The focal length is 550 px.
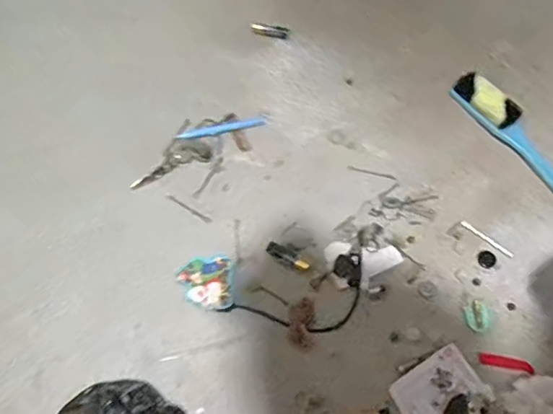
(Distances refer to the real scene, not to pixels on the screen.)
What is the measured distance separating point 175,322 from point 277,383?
0.379ft

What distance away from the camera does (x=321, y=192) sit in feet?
2.042

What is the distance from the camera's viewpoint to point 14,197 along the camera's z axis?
62.5 cm

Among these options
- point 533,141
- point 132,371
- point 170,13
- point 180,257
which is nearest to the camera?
point 132,371

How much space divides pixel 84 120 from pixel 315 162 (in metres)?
0.281

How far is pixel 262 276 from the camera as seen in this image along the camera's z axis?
56.6cm

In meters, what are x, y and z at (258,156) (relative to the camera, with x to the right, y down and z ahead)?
(-0.022, -0.059, 0.638)

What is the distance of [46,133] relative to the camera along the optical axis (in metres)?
0.655

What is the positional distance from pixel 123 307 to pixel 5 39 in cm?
39.9

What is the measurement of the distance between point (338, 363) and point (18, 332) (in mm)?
313

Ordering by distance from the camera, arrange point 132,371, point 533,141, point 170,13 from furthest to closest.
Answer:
point 170,13 → point 533,141 → point 132,371

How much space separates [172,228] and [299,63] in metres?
0.283

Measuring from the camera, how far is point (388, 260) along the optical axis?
1.896 feet

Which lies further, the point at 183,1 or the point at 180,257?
the point at 183,1

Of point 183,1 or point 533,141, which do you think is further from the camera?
point 183,1

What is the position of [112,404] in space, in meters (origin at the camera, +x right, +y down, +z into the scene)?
(-0.147, 0.176, 0.487)

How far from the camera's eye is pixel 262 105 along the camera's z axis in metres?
0.676

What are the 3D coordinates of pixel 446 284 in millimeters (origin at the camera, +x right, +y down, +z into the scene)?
(180, 82, 577)

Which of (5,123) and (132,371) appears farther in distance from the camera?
(5,123)

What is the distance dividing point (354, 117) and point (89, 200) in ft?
1.077

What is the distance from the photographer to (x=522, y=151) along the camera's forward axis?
0.660 metres

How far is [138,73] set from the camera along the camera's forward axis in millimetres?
694

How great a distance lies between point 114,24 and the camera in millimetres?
736
